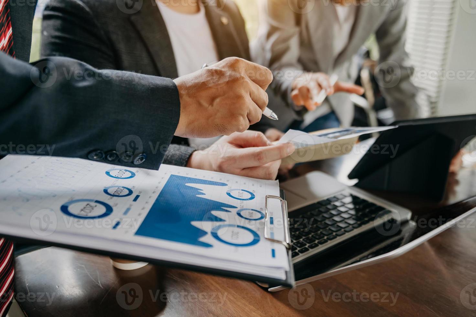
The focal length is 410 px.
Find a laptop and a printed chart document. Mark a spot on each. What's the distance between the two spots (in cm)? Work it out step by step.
Laptop: pixel (334, 213), depth ≈ 73.3 cm
Printed chart document: pixel (324, 142), depth ≈ 67.6 cm
Difference across the image ≈ 12.7 cm
Depth difference = 73.3 − 67.6 = 5.7 cm
Distance = √(difference across the image² + depth difference²) = √(12.7² + 5.7²) = 13.9 cm
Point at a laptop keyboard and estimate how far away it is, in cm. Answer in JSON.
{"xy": [329, 221], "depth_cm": 70.4}
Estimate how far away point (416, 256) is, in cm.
68.2
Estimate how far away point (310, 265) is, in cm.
59.8
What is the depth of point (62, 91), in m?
0.508
